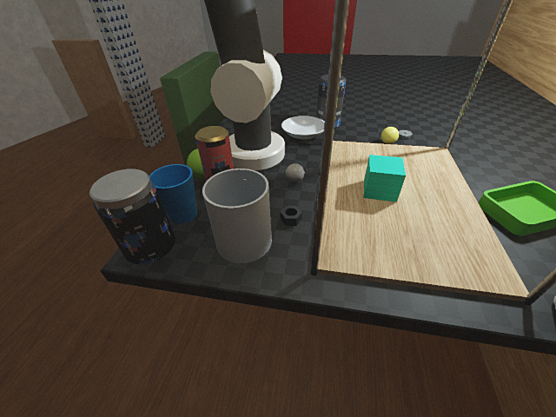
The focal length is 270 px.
<question>Looking at this photo, what's the depth of the cube at x=384, y=177?</question>
<answer>18.1 in.</answer>
<question>Give me the depth of the bowl at x=303, y=127.</question>
<answer>29.0 in.</answer>
<question>Estimate the distance from the camera to the ball at x=389, y=135.</question>
<answer>25.1 in.</answer>
<question>Which one is deeper in the image, pixel x=128, y=337 or pixel x=6, y=239?</question>
<answer>Pixel x=6, y=239.</answer>
<question>Looking at this photo, is pixel x=387, y=230 farther from the camera than pixel x=347, y=105? (yes/no)</question>
<answer>No.</answer>
